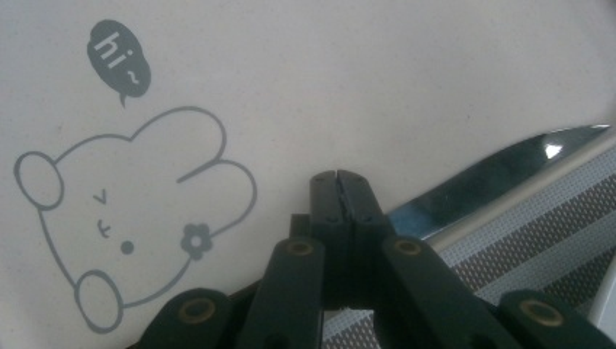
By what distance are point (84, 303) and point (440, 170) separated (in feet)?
0.45

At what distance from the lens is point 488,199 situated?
0.12 meters

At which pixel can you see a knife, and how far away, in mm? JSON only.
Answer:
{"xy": [500, 175], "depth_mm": 118}

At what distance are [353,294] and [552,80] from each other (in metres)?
0.12

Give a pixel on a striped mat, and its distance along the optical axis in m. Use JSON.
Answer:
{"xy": [552, 218], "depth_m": 0.118}

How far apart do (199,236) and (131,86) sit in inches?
2.43

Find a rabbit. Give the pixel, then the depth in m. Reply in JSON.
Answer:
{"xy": [132, 211], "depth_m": 0.114}

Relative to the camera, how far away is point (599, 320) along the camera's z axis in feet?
0.37

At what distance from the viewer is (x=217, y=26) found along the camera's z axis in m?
0.12

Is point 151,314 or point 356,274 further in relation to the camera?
point 151,314

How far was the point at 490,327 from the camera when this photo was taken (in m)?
0.05

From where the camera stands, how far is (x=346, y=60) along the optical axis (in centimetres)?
12.1

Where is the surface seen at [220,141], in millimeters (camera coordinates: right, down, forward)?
(-32, -12, 117)

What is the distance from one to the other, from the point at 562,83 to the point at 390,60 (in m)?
0.07

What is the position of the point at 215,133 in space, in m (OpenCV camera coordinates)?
(-0.034, -0.015, 0.117)

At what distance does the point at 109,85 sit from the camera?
0.12m

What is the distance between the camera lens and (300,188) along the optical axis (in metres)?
0.11

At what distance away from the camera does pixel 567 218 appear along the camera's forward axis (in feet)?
0.39
